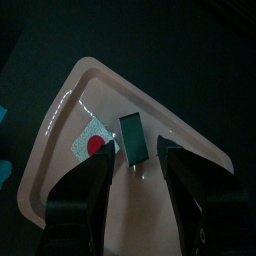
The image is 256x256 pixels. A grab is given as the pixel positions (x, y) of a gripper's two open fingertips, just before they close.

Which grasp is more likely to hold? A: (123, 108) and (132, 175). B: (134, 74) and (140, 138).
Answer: A

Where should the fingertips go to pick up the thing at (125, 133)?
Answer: [[115, 97], [141, 188]]

